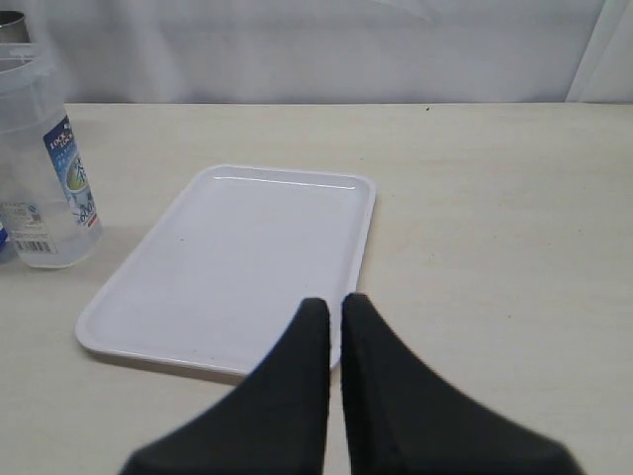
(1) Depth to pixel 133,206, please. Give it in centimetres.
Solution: 50.3
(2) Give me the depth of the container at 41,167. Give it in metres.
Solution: 0.380
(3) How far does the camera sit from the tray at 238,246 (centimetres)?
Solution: 44.2
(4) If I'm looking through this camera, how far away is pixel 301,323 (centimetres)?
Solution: 9.9
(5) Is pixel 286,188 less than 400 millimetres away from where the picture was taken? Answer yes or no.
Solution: No
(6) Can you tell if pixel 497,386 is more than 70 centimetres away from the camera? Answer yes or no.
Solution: No
